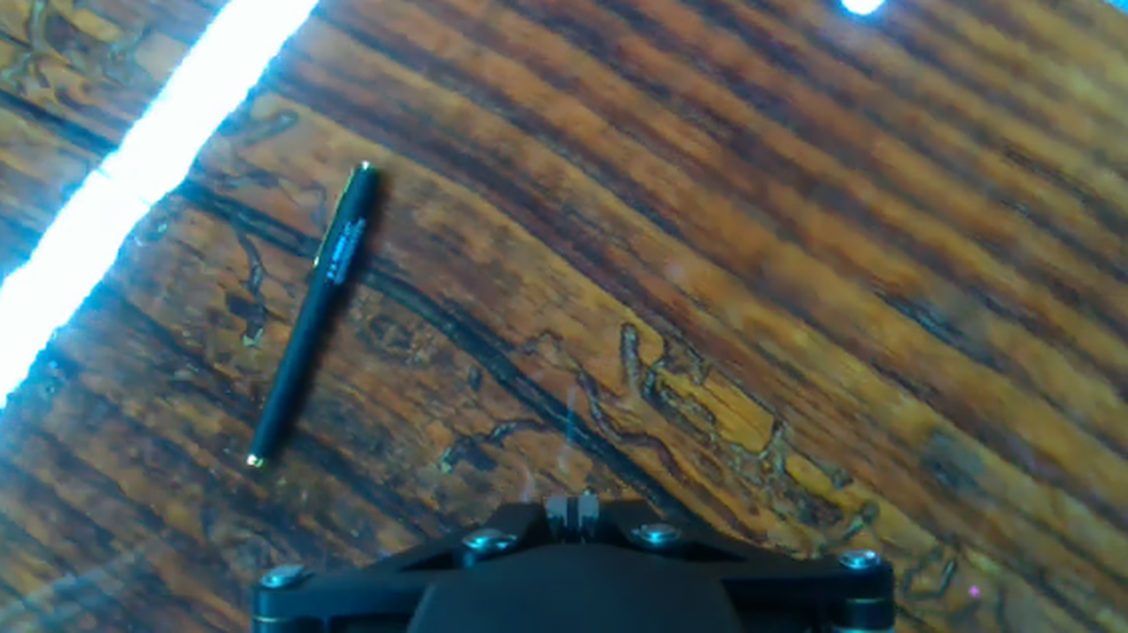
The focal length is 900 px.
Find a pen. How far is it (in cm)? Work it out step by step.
Location: (345, 233)
Edges: (264, 463), (369, 165)
Size in the image = √((369 - 264)² + (463 - 165)²) = 316 px
Physical size ≈ 14.1 cm
Distance from the camera = focal length × physical size / size in the image = 900 × 14.1 / 316 = 40.2 cm
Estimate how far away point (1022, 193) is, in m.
0.385
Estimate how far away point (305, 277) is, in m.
0.400
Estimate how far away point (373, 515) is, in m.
0.403
